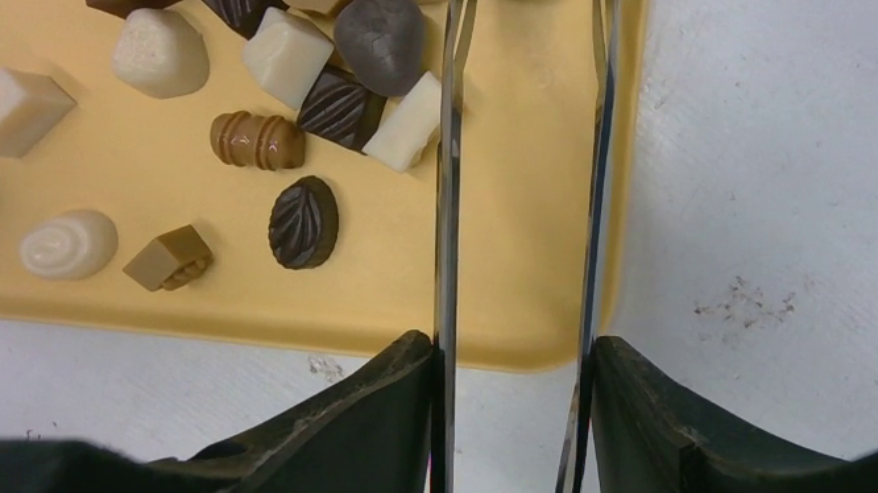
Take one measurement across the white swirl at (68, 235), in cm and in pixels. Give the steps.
Actual size ≈ 2.7 cm
Opposite edges: (68, 212), (68, 278)
Apparent size = 278 − 212 = 66 px
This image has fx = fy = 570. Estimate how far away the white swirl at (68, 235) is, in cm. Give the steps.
Depth = focal length × actual size / apparent size = 570 × 2.7 / 66 = 23.3 cm
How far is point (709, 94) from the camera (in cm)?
20.7
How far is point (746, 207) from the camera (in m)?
0.214
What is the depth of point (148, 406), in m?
0.255
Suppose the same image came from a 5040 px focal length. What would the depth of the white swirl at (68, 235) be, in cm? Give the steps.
Depth = focal length × actual size / apparent size = 5040 × 2.7 / 66 = 206.2 cm
